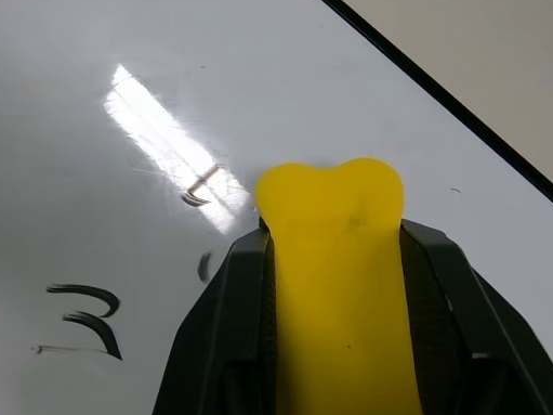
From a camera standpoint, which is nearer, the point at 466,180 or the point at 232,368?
the point at 232,368

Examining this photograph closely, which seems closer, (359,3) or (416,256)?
(416,256)

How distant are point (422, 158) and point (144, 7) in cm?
9.5

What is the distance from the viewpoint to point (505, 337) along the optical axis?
0.206 feet

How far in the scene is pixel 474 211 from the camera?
11.3 centimetres

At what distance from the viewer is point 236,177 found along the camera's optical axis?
119 mm

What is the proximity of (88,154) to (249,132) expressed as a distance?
0.045 m

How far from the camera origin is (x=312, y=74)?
0.125 m

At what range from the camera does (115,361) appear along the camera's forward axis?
10.4 cm

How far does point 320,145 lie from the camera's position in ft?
0.395

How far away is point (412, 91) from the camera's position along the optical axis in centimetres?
12.2

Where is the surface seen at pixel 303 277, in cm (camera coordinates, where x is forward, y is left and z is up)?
(9.1, -0.6, -1.5)

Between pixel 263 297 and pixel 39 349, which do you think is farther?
pixel 39 349

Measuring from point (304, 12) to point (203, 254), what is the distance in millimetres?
79

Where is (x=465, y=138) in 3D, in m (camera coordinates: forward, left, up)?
(0.118, -0.054, 0.020)

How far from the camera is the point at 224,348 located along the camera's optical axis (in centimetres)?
6.4

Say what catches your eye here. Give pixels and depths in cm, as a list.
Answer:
- yellow eraser (334, 298): 8.9 cm
- curved strokes (87, 316): 10.6 cm

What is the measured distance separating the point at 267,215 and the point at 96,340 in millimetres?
52
